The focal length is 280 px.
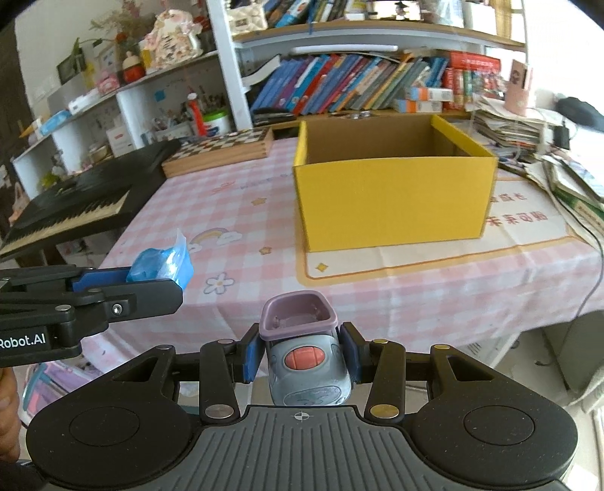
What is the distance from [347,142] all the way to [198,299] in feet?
1.144

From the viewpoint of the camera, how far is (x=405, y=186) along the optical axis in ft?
0.933

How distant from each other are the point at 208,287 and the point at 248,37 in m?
0.674

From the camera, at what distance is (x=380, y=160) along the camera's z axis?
0.267 metres

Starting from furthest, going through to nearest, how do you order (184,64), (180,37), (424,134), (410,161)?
(184,64)
(180,37)
(424,134)
(410,161)

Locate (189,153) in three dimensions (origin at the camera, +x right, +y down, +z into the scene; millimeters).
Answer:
(-300, -285, 663)

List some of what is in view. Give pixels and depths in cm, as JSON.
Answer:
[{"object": "red button", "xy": [304, 353], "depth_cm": 10.8}, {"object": "pink checked tablecloth", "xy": [234, 215], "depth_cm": 45.7}, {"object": "wooden chessboard box", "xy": [223, 149], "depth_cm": 62.8}, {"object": "black keyboard", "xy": [72, 204], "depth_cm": 65.8}, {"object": "open yellow cardboard box", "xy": [393, 196], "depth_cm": 29.5}]

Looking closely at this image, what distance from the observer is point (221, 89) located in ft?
2.829

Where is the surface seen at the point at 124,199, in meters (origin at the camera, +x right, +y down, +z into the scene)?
(-0.444, -0.155, 0.589)

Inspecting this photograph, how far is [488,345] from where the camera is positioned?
63.8 centimetres

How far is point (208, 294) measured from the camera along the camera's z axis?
32.7 cm

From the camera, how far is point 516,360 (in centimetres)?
81.0

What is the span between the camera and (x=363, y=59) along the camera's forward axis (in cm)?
66.1

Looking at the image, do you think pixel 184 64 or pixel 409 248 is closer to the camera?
pixel 409 248

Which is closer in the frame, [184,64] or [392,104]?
[184,64]

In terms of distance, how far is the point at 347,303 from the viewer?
30.7cm

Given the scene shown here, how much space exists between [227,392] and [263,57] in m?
1.033

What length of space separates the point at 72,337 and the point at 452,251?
367 millimetres
